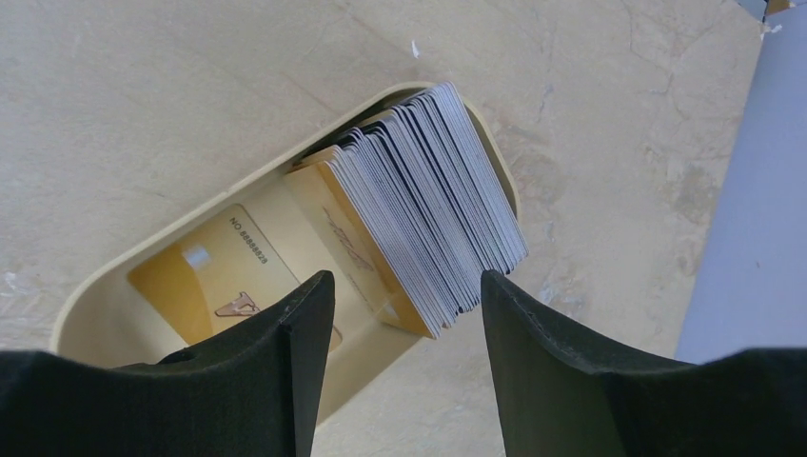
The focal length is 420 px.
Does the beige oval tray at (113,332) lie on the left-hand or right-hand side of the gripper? Left
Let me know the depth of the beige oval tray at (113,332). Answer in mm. 172 millimetres
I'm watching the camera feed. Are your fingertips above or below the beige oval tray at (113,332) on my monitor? Above
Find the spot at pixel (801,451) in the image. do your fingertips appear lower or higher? Higher
